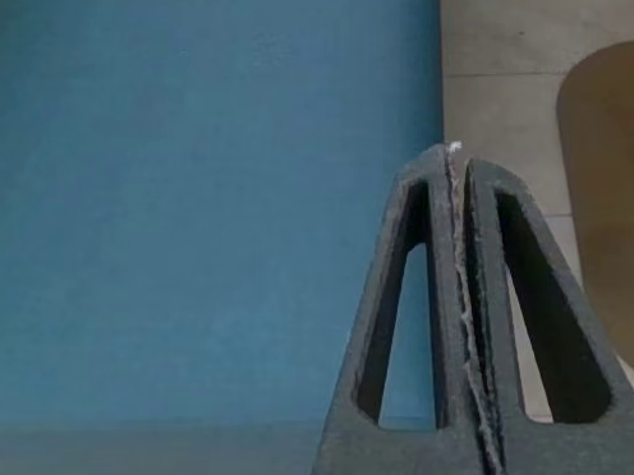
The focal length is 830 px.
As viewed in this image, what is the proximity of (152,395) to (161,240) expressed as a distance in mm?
140

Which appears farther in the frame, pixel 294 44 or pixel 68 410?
pixel 294 44

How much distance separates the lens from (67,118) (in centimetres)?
79.2

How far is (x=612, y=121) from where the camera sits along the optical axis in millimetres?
1345

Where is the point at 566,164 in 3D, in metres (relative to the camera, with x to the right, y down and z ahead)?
(0.395, -0.117, 1.300)

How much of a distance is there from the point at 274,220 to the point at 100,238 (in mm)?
141

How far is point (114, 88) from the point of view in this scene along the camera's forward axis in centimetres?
81.1

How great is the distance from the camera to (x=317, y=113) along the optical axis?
2.477 ft

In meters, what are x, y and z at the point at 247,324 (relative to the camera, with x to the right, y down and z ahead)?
(-0.051, 0.064, 0.623)

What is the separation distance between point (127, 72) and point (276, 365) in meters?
0.372

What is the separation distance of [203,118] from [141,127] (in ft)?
0.189

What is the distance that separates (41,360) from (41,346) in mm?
13

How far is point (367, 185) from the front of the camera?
27.47 inches

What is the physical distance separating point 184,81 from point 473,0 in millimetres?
946

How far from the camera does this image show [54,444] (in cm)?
60.8

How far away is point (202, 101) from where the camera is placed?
30.72 inches

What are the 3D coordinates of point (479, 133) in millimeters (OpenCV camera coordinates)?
(269, -173, 1364)

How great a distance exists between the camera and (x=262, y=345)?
2.005ft

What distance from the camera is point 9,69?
2.795 ft
